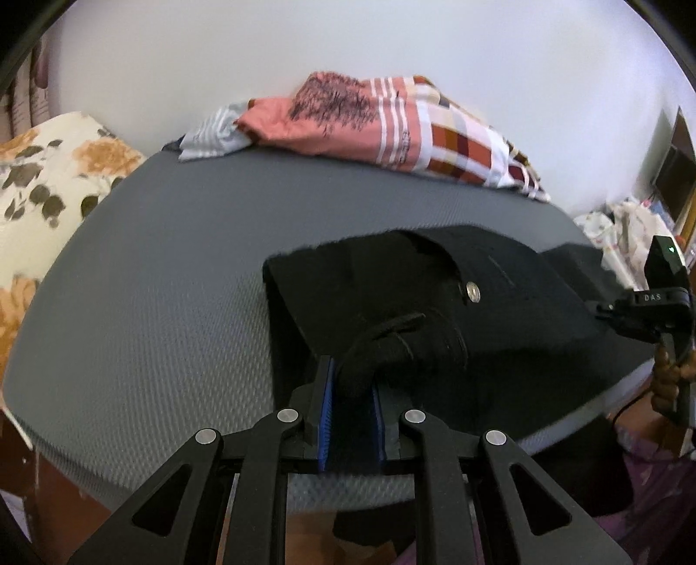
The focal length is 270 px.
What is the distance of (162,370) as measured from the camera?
167mm

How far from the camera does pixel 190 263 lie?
0.802 ft

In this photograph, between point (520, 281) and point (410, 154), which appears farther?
point (410, 154)

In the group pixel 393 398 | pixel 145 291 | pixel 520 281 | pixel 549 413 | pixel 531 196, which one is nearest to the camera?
pixel 393 398

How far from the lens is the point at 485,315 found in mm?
131

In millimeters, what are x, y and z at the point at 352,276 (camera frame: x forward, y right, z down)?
(160, 2, -10)

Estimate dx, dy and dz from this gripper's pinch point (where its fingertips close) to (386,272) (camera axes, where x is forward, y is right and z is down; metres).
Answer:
(0.027, 0.022, -0.047)

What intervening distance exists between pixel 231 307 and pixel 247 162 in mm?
335

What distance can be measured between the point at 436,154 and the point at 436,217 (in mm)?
160

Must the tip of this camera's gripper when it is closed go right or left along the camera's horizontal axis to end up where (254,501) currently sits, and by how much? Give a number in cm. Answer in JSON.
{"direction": "left", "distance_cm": 2.0}

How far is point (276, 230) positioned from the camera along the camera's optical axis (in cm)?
30.1

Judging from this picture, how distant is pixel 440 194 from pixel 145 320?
1.605 feet

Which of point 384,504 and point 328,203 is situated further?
point 328,203

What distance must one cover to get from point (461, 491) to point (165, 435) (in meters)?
0.189

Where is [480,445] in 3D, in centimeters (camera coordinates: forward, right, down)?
(5.9, 3.6, 4.2)

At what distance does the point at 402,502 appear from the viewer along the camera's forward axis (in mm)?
138

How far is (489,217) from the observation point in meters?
0.436

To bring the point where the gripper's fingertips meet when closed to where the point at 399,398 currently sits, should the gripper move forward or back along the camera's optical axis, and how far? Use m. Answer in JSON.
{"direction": "back", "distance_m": 0.047}

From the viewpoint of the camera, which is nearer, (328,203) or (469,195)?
(328,203)

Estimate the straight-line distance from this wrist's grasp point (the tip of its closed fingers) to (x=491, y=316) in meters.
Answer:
0.081

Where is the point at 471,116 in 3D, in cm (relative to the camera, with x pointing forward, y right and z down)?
(53.1, 31.7, -46.1)

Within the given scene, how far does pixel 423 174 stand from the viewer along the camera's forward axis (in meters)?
0.484

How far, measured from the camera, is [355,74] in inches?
18.08

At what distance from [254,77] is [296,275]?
1.904 ft

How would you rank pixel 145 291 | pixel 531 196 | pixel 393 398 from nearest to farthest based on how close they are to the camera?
pixel 393 398, pixel 145 291, pixel 531 196

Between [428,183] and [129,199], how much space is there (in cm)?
54.8

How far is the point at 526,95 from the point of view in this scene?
0.479 metres
